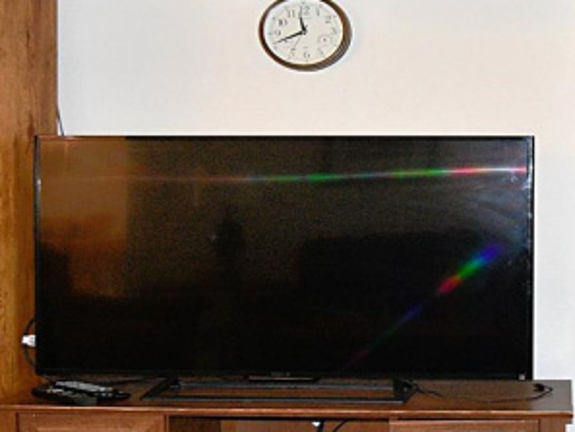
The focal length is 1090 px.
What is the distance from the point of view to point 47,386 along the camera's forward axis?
9.89 feet

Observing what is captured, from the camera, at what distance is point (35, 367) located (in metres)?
3.09

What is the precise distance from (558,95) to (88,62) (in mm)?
1365

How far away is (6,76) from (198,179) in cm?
57

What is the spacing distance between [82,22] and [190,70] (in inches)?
13.4

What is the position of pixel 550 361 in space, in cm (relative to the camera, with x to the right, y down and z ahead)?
(76, 42, 309)

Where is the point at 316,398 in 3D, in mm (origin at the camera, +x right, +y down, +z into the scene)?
(78, 462, 2815)

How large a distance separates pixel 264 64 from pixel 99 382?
3.27 feet

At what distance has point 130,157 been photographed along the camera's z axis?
298 centimetres

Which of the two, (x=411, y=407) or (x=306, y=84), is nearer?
(x=411, y=407)

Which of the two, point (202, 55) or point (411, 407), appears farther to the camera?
point (202, 55)

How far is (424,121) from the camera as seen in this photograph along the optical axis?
3.14 meters

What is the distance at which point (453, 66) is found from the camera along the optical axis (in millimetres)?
3123

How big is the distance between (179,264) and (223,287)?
0.13 metres

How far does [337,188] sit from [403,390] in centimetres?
55

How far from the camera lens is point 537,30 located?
307 centimetres

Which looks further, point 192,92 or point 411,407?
point 192,92

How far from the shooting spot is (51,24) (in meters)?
3.32

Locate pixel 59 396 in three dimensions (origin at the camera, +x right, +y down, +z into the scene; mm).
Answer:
(-553, 450, 2909)

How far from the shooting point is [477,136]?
9.07ft

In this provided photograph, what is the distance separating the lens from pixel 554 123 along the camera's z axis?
3.05 metres
